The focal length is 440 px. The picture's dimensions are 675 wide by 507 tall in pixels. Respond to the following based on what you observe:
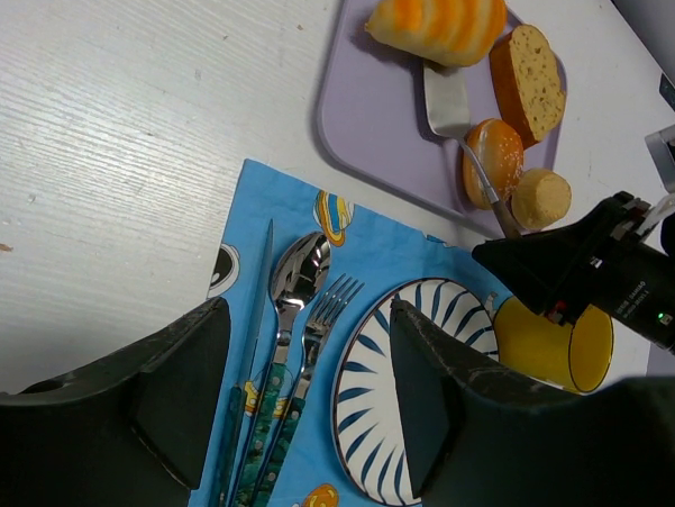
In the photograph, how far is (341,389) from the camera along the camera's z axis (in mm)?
348

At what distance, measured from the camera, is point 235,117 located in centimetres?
29.9

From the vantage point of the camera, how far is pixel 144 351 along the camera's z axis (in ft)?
0.31

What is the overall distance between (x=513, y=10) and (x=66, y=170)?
1.505 ft

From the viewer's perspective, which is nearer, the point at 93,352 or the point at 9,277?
the point at 9,277

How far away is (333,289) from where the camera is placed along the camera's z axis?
0.34 meters

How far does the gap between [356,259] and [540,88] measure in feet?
0.91

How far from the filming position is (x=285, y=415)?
32.0cm

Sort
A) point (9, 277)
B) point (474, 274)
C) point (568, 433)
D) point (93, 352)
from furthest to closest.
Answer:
1. point (474, 274)
2. point (93, 352)
3. point (9, 277)
4. point (568, 433)

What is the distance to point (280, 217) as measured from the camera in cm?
32.0

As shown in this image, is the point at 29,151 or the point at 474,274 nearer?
the point at 29,151

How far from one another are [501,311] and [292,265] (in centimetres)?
26.3

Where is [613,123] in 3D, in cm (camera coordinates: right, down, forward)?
(37.8, -17.8, 61.1)

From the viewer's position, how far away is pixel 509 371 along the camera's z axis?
0.09m

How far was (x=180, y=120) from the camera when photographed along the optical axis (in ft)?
0.91

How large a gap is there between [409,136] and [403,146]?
0.01 m

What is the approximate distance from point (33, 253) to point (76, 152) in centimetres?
6.1

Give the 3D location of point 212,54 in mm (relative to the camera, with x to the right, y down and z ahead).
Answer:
(-82, -131, 288)

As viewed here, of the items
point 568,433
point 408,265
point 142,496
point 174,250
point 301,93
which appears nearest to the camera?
point 568,433

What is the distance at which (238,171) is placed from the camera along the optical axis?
0.989 feet

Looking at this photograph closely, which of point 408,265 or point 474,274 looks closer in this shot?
point 408,265

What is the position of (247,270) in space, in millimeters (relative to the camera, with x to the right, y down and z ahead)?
(-63, 12, 306)

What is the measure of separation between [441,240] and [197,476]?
34.2 centimetres
